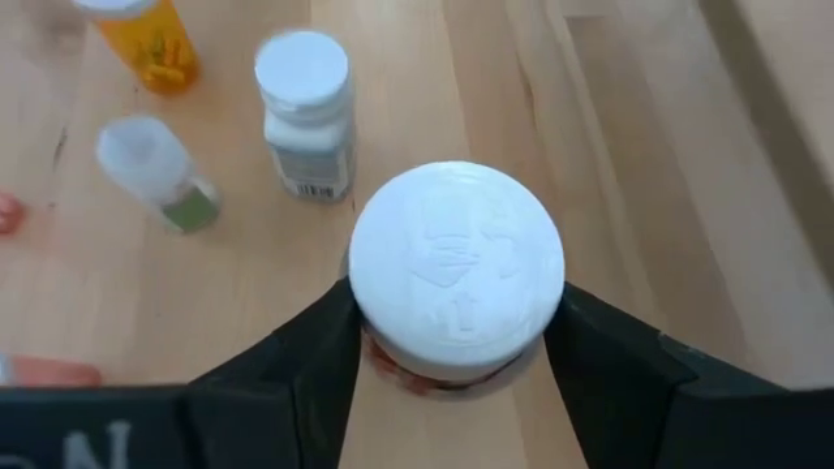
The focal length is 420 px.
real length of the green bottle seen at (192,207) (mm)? Around 64 millimeters, longest side.
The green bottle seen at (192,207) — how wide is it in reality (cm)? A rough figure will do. roughly 3 centimeters
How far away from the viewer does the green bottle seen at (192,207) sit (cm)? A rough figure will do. That's 21 centimeters.
